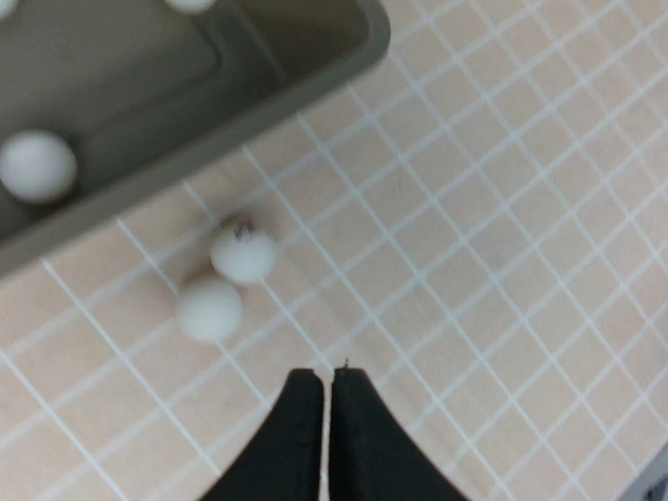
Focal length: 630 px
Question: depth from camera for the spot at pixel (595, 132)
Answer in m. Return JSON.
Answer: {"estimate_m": 0.527}

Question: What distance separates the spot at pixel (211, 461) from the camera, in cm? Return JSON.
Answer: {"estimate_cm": 36.7}

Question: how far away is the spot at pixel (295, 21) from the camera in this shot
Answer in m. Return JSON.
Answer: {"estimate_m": 0.415}

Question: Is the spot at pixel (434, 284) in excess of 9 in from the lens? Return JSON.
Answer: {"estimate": true}

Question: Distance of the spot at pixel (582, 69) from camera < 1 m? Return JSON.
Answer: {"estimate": true}

